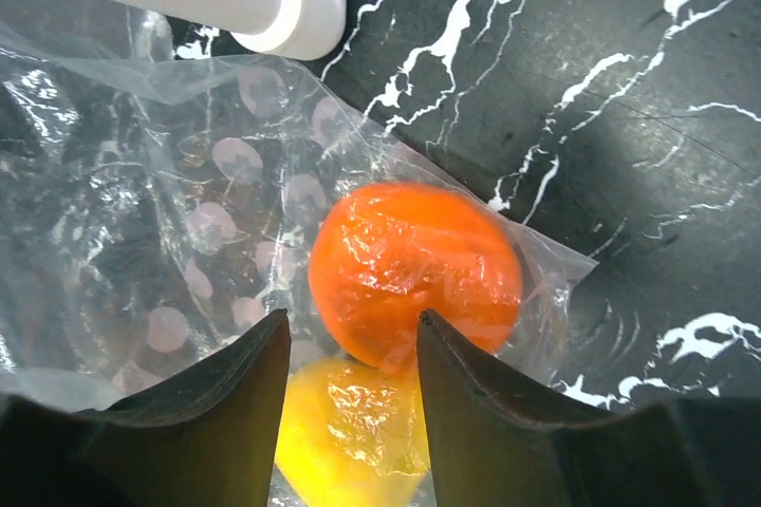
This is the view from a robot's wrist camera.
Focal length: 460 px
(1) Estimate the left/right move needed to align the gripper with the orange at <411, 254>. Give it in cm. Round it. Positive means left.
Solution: -2
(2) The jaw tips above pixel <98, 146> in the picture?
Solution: no
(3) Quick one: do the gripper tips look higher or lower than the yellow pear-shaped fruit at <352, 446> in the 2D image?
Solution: higher
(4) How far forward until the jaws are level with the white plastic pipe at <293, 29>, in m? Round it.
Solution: 0.08
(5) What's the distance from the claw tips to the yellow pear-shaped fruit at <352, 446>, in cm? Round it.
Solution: 7
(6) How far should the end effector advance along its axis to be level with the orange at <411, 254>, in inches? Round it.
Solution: 1
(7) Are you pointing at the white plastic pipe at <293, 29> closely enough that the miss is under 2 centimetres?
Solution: no
